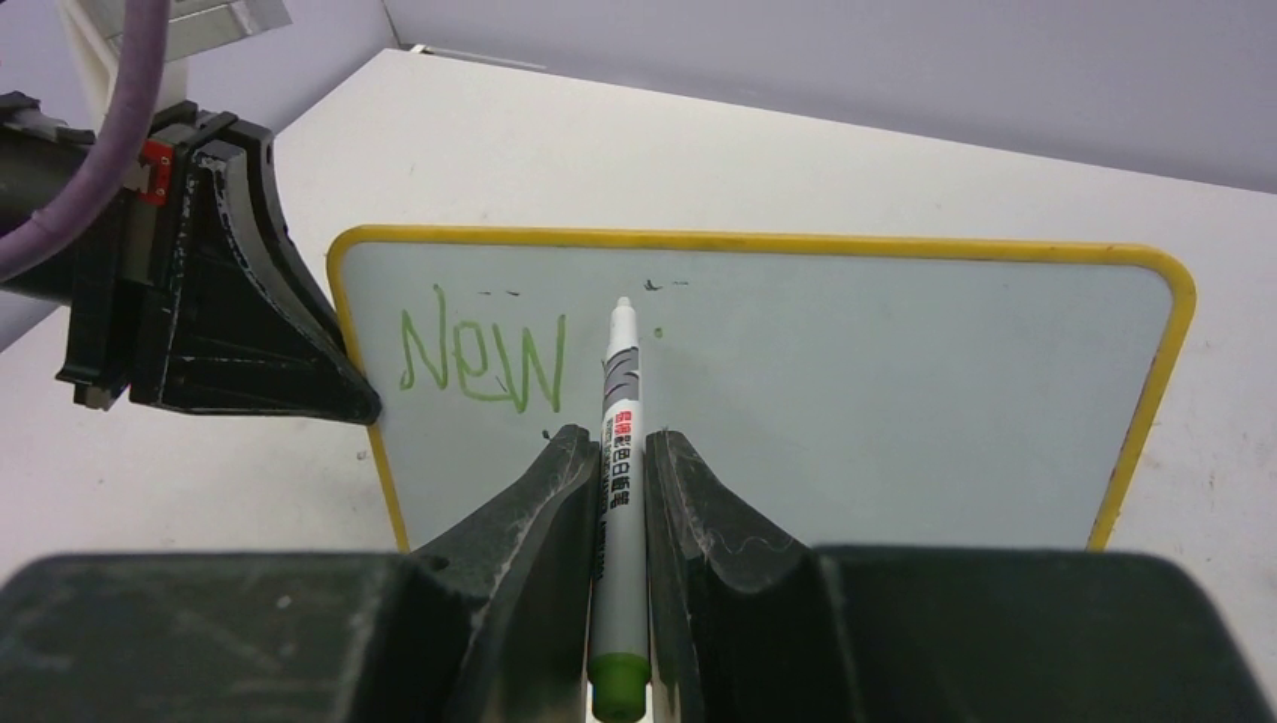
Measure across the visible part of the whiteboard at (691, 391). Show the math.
True size ≈ 29.7 cm
Edges: (373, 386), (1159, 400)
Apparent size = √((1159 - 373)² + (400 - 386)²) = 786 px
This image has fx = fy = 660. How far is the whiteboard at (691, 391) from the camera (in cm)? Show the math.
Depth = focal length · true size / apparent size = 660 · 29.7 / 786 = 24.9 cm
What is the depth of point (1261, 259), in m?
0.454
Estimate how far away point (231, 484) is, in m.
0.434
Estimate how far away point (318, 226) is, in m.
0.596
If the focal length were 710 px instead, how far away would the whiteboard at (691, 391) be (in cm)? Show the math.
Depth = focal length · true size / apparent size = 710 · 29.7 / 786 = 26.8 cm
